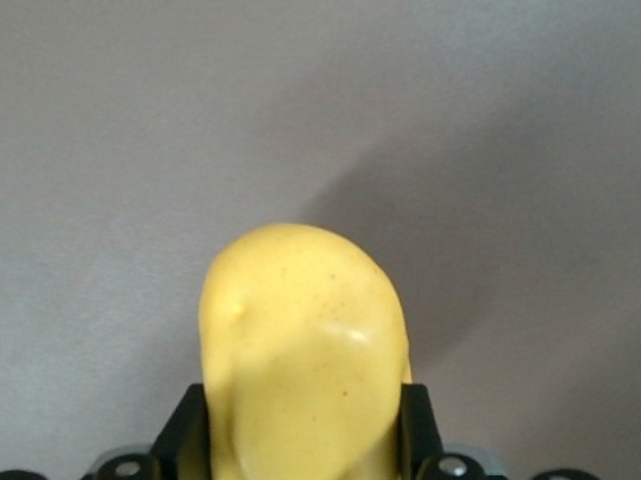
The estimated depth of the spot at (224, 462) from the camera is 16 cm.
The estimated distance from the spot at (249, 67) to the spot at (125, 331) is 12 cm.
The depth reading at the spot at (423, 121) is 26 cm.
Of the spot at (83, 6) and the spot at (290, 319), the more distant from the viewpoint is the spot at (83, 6).
